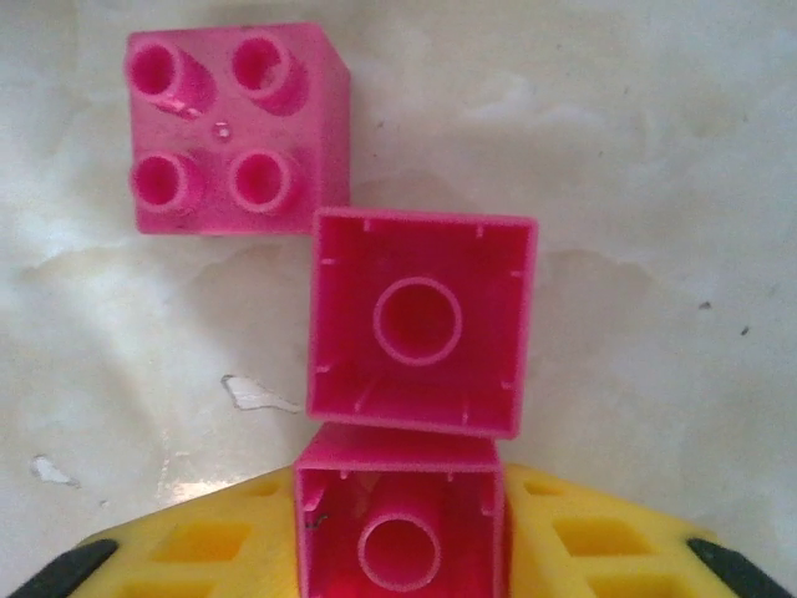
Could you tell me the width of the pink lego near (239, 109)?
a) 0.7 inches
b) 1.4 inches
b
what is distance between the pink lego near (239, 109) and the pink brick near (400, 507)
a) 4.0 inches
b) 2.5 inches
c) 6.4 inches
b
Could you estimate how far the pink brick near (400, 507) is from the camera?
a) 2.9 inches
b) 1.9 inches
a
